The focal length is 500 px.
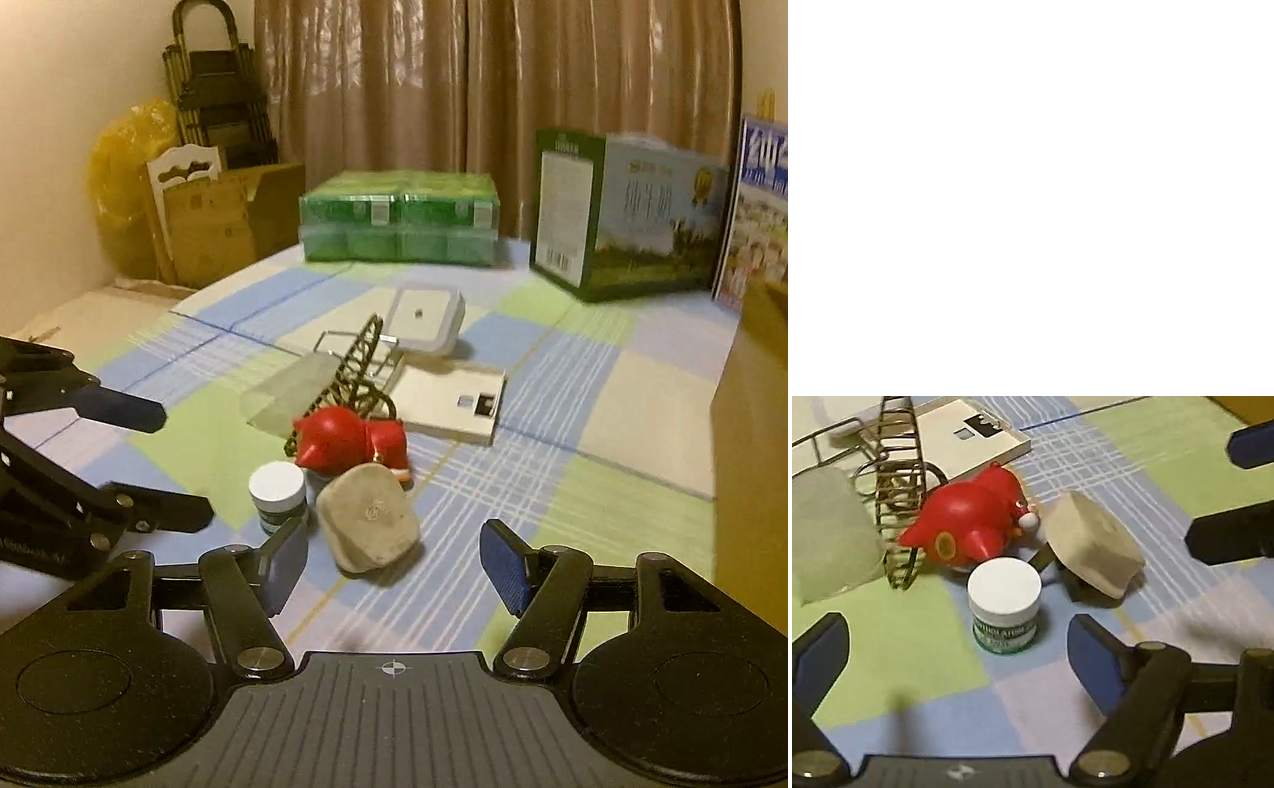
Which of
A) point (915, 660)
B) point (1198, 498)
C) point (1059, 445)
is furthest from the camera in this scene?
point (1059, 445)

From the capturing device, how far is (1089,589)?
0.247 metres

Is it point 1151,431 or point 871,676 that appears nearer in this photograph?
point 871,676

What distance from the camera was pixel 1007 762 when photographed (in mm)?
67

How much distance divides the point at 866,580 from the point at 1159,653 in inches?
7.10

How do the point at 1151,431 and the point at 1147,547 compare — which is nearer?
the point at 1147,547

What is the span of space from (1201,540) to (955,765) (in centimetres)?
13.1

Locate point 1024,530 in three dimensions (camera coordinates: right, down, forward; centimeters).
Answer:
(-0.4, -3.2, 25.3)

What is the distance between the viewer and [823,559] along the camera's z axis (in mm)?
235

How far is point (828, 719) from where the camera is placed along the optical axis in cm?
19.8

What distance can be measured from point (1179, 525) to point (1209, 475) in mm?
57

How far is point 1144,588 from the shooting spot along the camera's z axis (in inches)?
9.84

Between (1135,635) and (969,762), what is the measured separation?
6.87 inches

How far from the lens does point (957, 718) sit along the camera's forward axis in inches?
8.00

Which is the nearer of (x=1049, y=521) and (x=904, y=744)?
(x=904, y=744)

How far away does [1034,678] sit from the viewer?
217mm

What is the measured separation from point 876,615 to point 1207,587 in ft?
0.558

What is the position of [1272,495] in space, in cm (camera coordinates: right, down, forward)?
(16.1, -5.7, 29.7)

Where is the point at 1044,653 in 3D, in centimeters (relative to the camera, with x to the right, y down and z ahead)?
(0.5, 2.8, 22.5)

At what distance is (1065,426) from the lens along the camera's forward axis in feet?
1.111

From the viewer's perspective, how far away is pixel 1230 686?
0.097 metres

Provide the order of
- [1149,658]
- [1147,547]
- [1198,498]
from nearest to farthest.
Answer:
[1149,658], [1147,547], [1198,498]

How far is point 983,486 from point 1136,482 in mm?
110
